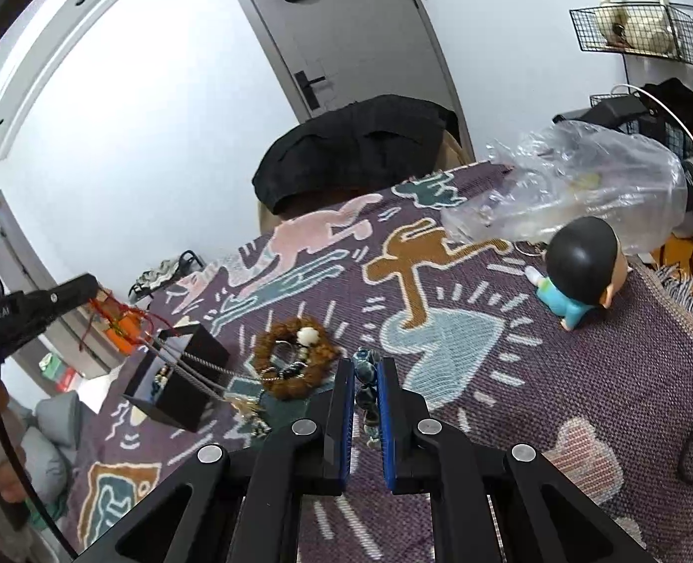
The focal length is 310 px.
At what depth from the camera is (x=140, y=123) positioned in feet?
4.534

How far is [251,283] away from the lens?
1.610ft

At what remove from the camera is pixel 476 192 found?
1.365ft

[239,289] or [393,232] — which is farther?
[239,289]

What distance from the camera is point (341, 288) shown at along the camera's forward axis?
0.373m

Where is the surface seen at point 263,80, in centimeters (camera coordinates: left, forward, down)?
(46.1, 136.1, -109.0)

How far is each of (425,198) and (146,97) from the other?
185.6cm

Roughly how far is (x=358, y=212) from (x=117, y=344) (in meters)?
2.779

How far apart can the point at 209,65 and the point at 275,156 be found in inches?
47.31

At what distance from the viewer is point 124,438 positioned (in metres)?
0.316

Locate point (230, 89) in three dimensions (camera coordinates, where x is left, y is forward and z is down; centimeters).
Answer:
(65.7, 136.9, -106.1)

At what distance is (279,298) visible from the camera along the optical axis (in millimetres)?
417

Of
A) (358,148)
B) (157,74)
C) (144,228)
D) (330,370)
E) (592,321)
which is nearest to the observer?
(592,321)

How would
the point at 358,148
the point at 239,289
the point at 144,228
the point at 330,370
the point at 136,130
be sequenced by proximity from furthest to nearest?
the point at 144,228 → the point at 136,130 → the point at 358,148 → the point at 239,289 → the point at 330,370

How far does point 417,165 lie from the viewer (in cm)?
58.7

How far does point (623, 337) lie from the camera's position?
16.5 centimetres

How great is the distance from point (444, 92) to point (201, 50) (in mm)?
1402

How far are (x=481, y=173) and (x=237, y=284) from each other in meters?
0.452

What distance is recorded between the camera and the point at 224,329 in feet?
1.370

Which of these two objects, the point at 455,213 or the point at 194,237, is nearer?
the point at 455,213

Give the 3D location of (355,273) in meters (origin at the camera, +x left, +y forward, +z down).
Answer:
(-0.011, 0.383, -0.010)

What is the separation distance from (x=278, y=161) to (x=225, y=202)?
1.220 meters

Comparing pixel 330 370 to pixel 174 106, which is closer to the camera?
pixel 330 370
